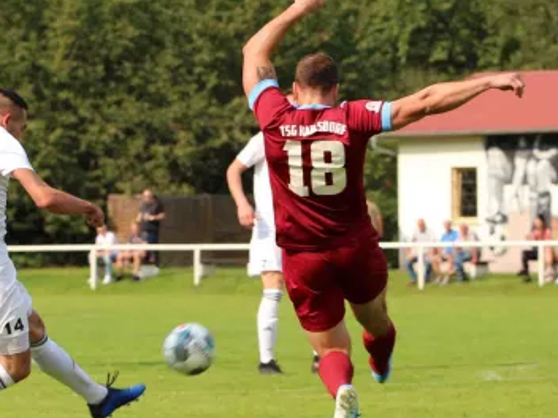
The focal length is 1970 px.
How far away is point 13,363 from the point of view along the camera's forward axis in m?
10.6

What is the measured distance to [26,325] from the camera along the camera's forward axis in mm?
10646

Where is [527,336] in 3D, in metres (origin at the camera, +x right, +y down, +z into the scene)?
(2.69, 1.38, 21.32)

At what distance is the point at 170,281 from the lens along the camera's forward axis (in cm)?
3969

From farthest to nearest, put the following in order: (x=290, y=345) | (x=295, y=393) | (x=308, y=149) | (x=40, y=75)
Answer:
1. (x=40, y=75)
2. (x=290, y=345)
3. (x=295, y=393)
4. (x=308, y=149)

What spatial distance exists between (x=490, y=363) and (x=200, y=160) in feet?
130

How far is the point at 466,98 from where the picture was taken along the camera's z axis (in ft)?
31.1

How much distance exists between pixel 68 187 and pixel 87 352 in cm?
3526

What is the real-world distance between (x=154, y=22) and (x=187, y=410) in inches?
1755

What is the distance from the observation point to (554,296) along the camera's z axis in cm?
3385

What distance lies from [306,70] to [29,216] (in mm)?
43951

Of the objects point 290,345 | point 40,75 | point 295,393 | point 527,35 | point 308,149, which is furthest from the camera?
point 527,35

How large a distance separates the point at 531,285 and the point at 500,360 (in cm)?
2011

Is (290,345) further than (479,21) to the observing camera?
No

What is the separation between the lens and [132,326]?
24467mm

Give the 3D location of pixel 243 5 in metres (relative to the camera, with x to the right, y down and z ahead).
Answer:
(-1.05, -5.99, 58.02)

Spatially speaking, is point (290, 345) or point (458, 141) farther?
point (458, 141)

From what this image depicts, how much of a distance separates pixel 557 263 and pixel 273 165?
29.3 m

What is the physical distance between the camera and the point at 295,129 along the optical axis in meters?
9.99

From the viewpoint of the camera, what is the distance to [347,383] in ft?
33.7

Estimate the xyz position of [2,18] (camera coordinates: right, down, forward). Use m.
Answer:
(-7.74, -5.34, 55.09)

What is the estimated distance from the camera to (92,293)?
37.2 metres

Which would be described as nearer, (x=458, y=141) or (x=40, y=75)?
(x=458, y=141)
